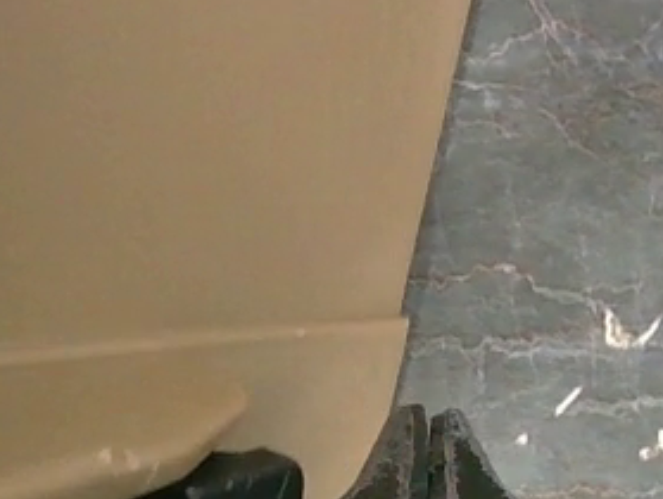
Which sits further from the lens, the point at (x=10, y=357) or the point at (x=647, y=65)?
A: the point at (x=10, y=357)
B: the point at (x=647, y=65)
B
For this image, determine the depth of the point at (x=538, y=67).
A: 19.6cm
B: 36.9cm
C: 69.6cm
A
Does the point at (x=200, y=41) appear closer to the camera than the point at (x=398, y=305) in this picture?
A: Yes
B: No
A
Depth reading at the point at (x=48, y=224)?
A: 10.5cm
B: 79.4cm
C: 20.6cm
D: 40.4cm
A
